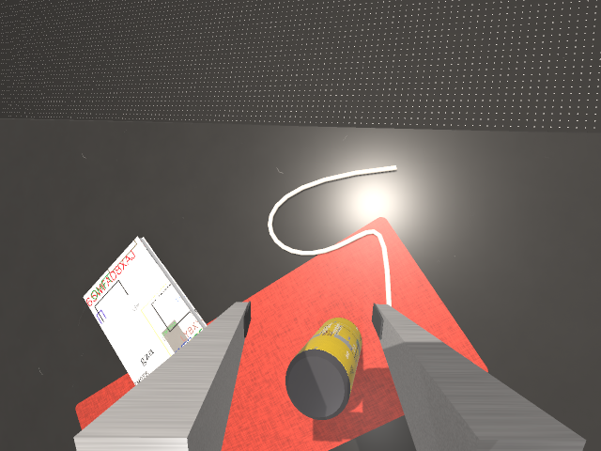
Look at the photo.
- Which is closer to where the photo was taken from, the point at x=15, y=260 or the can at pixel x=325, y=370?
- the can at pixel x=325, y=370
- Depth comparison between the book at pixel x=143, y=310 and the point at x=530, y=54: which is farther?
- the point at x=530, y=54
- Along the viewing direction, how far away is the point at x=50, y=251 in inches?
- 19.9in
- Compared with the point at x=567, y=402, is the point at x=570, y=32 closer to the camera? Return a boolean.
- false
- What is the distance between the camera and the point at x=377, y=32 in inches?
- 46.5in
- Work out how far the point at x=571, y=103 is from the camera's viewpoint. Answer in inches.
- 38.0in
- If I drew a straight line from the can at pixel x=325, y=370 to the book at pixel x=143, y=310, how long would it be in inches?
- 12.7in
